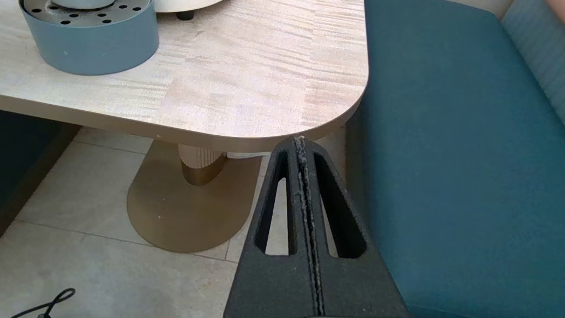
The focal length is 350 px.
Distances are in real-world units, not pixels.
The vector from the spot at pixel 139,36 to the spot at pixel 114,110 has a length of 83 millimeters.
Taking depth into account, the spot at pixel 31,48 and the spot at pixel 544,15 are 1338 millimeters apart.
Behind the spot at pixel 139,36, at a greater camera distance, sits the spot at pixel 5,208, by 555 millimeters.
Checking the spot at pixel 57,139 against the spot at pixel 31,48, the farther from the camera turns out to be the spot at pixel 57,139.
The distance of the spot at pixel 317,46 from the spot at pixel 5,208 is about 957 millimeters.
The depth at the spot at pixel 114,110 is 302 millimeters.
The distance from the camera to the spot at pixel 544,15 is 1101 millimeters.
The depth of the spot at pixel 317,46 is 417 millimeters.
